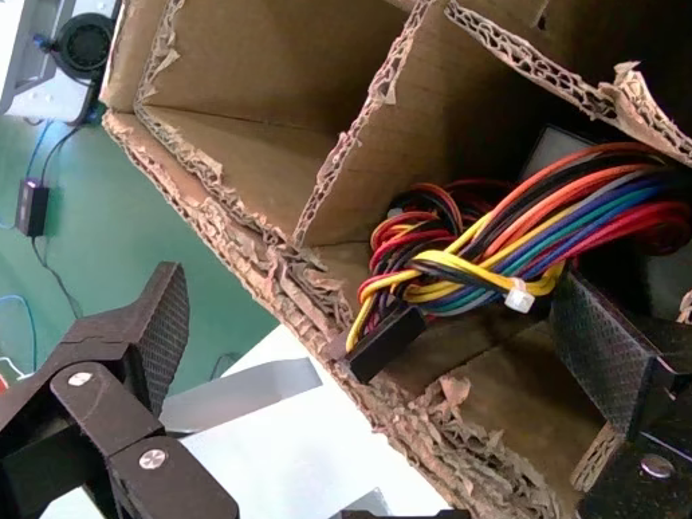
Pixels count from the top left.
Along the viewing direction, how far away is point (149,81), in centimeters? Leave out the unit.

22.3

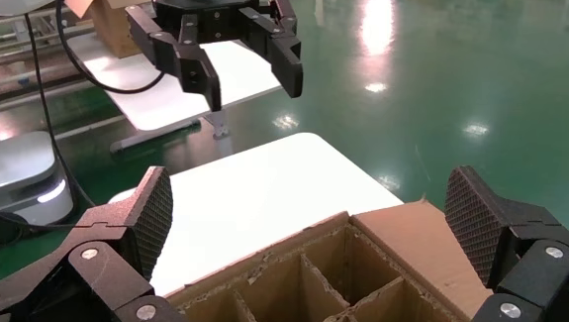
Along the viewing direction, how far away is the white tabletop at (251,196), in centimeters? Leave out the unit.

100.6

